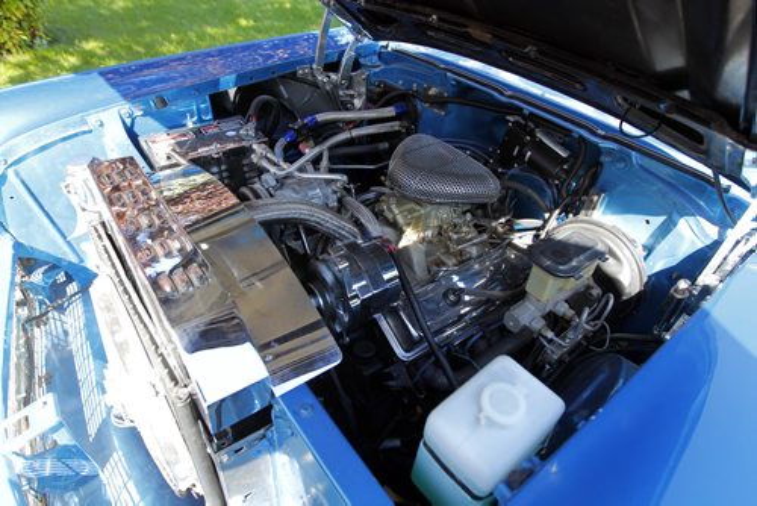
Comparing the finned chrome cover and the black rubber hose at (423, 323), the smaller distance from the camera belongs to the finned chrome cover.
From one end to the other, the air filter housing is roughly 0.3 m.
